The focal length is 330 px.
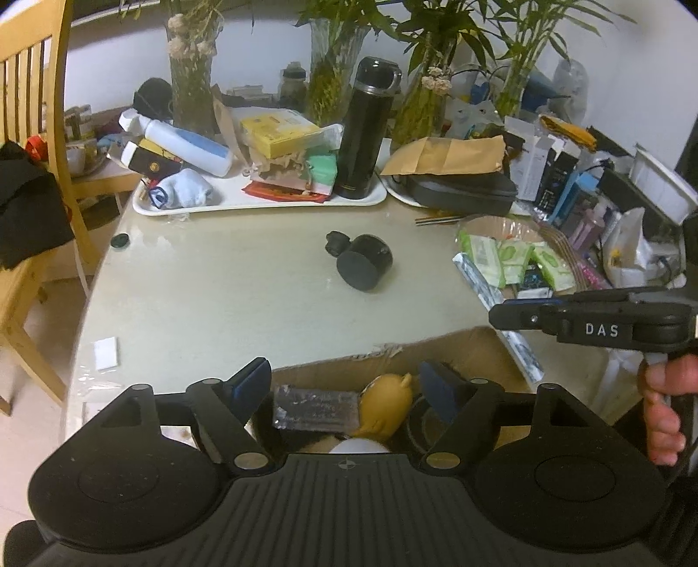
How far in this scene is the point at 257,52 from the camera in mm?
812

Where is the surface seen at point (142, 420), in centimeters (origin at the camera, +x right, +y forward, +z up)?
(-5.4, 6.8, -3.4)

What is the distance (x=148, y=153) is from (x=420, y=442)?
557mm

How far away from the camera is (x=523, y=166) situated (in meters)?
0.609

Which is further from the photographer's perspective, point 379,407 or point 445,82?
point 445,82

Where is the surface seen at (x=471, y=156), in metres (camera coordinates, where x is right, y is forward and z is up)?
(0.203, 0.467, 0.219)

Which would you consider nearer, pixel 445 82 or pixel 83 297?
pixel 445 82

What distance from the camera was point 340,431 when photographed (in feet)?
0.769

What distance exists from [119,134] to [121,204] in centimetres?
27.2

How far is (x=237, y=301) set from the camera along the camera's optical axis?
1.179 feet

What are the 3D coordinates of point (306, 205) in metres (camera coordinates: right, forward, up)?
(-0.061, 0.483, 0.131)

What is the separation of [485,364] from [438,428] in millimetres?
81

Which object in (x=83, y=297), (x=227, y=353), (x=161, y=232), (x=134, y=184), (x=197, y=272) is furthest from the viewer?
(x=83, y=297)

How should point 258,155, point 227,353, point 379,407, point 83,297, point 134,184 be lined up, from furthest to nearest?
1. point 83,297
2. point 134,184
3. point 258,155
4. point 227,353
5. point 379,407

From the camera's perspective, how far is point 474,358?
313mm

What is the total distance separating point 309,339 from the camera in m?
0.343

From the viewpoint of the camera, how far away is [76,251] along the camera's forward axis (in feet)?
1.819

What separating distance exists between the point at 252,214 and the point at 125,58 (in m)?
0.899

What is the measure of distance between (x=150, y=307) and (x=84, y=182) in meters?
0.620

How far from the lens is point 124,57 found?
66.3 centimetres

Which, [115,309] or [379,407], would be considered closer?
[379,407]

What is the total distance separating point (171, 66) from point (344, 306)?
0.510 m

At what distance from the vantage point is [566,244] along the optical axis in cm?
48.4
